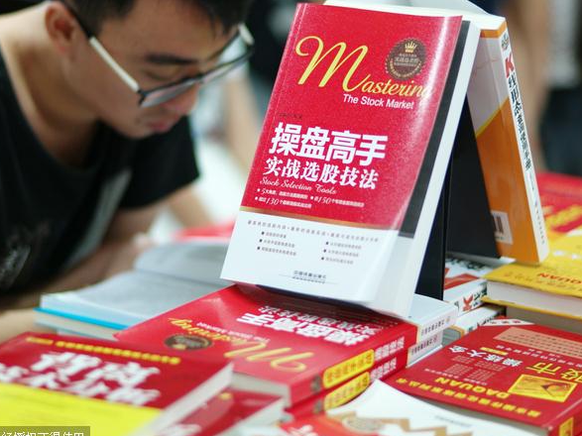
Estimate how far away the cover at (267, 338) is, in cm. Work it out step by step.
Opposite edges: (117, 338), (417, 330)
Physical size: about 24.8 cm
Apparent size = sqrt((417 - 117)^2 + (338 - 330)^2) = 300 px
Focal length: about 870 px
Distance = focal length * physical size / apparent size = 870 * 24.8 / 300 = 71.9 cm
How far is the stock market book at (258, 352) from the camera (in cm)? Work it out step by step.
Opposite edges: (116, 335), (422, 340)
Physical size: about 25.3 cm
Apparent size = sqrt((422 - 116)^2 + (340 - 335)^2) = 306 px
Distance = focal length * physical size / apparent size = 870 * 25.3 / 306 = 71.9 cm
